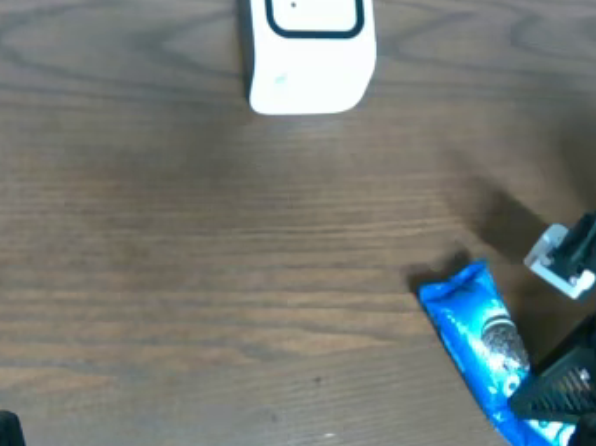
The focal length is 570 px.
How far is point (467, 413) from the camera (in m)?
0.394
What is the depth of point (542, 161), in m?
0.483
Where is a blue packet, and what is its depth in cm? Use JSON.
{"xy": [464, 305], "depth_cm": 38.7}
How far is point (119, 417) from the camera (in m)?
0.341
